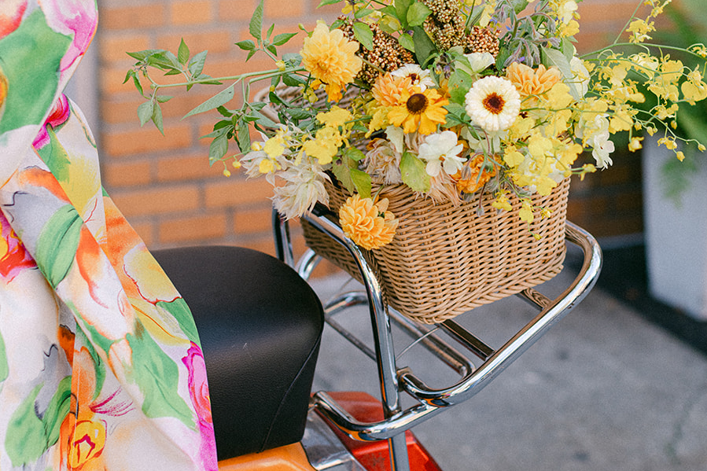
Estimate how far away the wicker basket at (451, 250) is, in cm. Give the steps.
Opposite edges: (306, 243), (564, 235)
True size ≈ 34.5 cm
Size in pixels = √((564 − 306)² + (243 − 235)²) = 258 px
Focal length ≈ 1220 px
Depth = focal length × true size / size in pixels = 1220 × 34.5 / 258 = 163.1 cm
